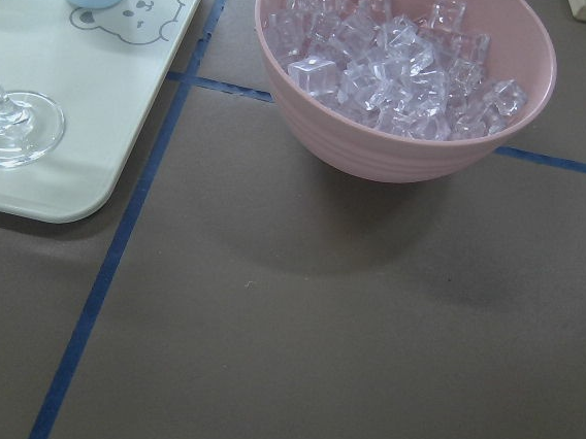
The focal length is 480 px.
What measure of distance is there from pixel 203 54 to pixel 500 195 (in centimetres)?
27.2

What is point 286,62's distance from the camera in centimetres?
32.5

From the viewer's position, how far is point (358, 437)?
0.900 feet

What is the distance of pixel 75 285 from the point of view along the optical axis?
0.979 feet

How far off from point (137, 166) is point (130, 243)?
6.3 cm

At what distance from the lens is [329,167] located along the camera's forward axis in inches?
14.56

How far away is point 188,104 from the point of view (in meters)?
0.385

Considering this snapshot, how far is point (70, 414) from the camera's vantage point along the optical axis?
0.858ft

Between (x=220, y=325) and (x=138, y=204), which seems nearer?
(x=220, y=325)

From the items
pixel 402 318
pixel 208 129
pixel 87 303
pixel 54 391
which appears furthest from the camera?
pixel 208 129

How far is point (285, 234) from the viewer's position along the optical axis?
13.22 inches

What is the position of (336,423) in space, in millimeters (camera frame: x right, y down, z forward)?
(25, 118, 277)

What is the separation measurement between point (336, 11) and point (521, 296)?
24.6 centimetres

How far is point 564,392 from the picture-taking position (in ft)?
0.994

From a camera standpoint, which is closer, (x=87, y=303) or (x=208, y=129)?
(x=87, y=303)

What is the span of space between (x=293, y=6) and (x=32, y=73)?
8.37 inches

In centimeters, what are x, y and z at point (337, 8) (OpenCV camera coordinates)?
(3.4, -16.0, 36.6)

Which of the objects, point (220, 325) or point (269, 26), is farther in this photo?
point (269, 26)

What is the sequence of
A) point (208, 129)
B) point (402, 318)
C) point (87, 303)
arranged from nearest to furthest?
point (87, 303) → point (402, 318) → point (208, 129)

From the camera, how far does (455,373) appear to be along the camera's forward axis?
30.0cm

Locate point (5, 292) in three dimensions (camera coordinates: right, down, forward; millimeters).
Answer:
(-176, 45, 291)

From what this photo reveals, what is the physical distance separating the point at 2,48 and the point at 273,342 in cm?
32.5

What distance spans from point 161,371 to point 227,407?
0.044m
